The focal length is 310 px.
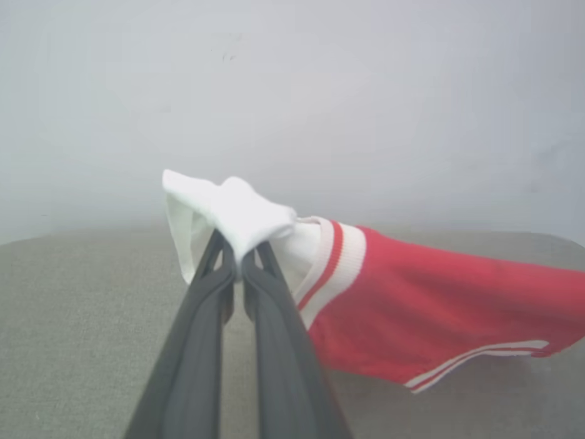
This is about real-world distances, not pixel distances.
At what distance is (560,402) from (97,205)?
75.9 cm

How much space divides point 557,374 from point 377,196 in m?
0.419

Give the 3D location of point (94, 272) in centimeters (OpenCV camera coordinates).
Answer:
(-27.2, 7.5, 39.0)

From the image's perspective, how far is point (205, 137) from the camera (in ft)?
1.808

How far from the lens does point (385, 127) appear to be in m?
0.617

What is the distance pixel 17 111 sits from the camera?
1.478 ft

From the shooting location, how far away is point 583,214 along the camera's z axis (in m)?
0.885

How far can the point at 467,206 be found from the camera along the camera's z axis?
781mm

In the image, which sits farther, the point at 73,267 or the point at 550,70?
the point at 550,70

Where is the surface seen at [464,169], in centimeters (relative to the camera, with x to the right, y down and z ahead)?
(37.3, -11.1, 71.6)

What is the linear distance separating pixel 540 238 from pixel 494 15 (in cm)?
42.9

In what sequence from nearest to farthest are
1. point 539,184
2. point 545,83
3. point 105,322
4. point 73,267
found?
point 105,322, point 73,267, point 545,83, point 539,184

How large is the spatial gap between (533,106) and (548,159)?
0.508ft

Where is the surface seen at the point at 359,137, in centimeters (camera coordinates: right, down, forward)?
(12.8, -16.1, 61.8)

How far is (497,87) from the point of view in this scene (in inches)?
24.37

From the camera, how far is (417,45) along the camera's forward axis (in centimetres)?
54.2

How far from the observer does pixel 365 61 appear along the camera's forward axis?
1.766 ft

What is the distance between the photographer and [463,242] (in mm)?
596

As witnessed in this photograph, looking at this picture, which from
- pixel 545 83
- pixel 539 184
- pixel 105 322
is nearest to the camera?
pixel 105 322

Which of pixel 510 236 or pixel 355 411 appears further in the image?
pixel 510 236

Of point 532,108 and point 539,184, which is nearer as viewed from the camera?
point 532,108

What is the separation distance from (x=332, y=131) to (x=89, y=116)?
17.45 inches

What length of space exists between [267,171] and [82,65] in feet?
1.210
